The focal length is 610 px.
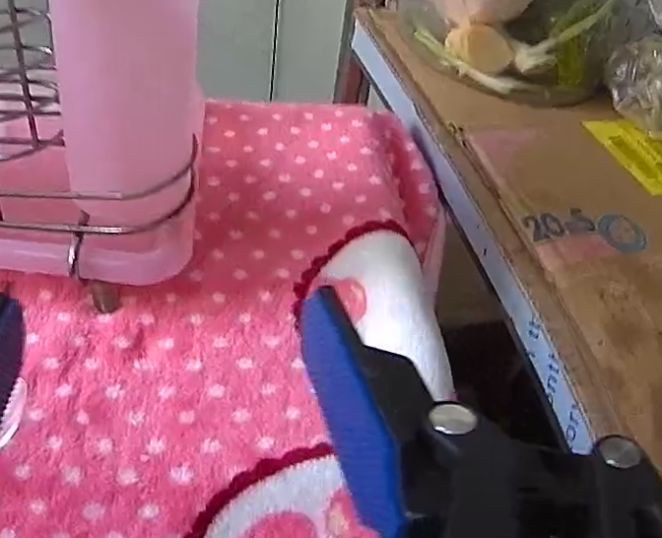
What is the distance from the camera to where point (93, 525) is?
20.4cm

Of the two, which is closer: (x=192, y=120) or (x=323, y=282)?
(x=192, y=120)

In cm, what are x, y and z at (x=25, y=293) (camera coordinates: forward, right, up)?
(27.1, -14.7, -1.6)

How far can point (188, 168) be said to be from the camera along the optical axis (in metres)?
0.255

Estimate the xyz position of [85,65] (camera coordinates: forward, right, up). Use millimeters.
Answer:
(198, -88, 73)

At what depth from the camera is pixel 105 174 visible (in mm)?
236

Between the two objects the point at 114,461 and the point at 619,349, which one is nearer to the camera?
the point at 114,461

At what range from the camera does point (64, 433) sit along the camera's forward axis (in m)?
0.226

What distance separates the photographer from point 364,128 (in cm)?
38.6

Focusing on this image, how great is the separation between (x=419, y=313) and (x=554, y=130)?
0.631 ft

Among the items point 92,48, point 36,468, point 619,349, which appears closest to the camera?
point 92,48

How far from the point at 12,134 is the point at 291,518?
24.2 centimetres

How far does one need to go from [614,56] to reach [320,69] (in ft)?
2.491

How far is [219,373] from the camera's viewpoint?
0.859 feet

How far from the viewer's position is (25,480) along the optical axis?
8.20 inches

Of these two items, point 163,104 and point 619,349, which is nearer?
point 163,104

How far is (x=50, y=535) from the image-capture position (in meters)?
0.196

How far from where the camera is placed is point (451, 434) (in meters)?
0.086

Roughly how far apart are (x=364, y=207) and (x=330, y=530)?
0.177m

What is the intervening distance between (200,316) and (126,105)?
11.0 cm

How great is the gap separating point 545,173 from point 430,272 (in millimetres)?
93

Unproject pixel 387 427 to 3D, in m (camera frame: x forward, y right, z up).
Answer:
(0.087, 0.009, -0.023)

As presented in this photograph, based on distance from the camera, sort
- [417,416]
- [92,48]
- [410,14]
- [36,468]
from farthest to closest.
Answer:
[410,14]
[36,468]
[92,48]
[417,416]
